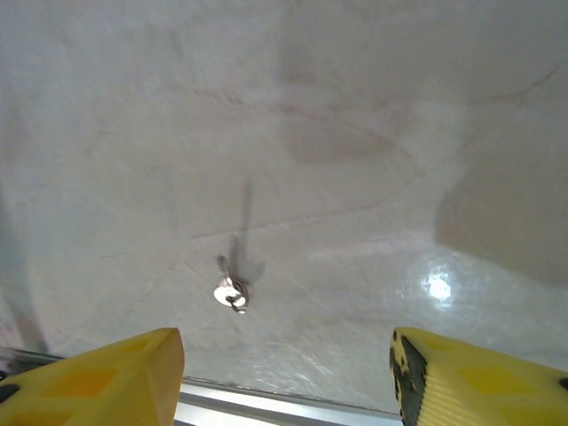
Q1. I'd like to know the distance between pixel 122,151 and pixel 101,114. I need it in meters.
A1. 0.022 m.

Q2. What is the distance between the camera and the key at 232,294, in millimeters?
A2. 171 mm.

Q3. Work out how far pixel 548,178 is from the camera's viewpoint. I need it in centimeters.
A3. 9.0 cm.

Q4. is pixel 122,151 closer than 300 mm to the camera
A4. Yep.

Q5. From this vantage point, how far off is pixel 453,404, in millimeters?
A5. 60 mm.

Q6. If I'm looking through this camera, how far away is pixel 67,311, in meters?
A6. 0.303 m.

